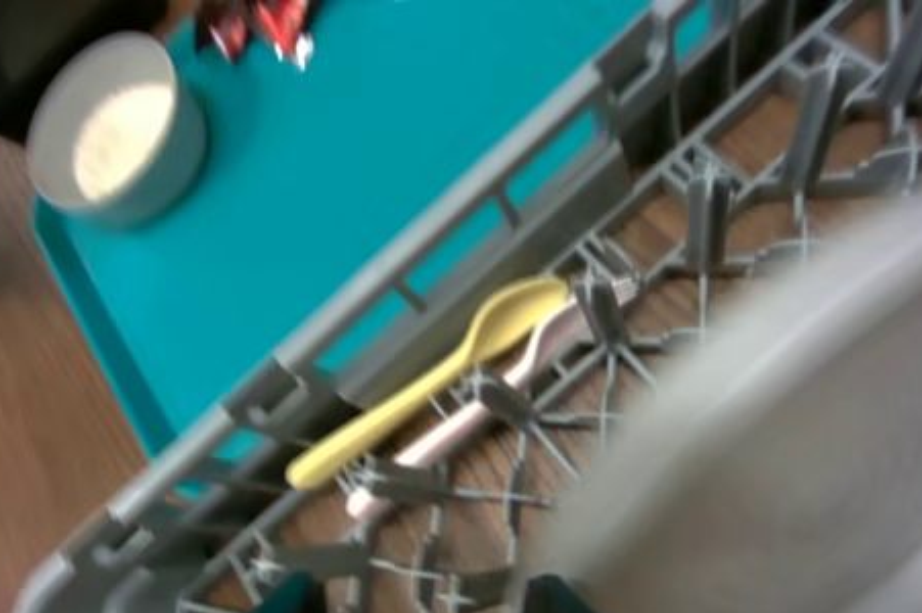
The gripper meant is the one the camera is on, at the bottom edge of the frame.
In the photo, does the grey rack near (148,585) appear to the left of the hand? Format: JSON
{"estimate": true}
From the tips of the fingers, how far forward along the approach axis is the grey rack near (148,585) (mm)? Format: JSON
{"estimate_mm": 172}
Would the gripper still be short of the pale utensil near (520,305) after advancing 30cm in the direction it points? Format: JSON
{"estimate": false}
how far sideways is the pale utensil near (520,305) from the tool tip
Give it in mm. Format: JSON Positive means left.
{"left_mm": -43}
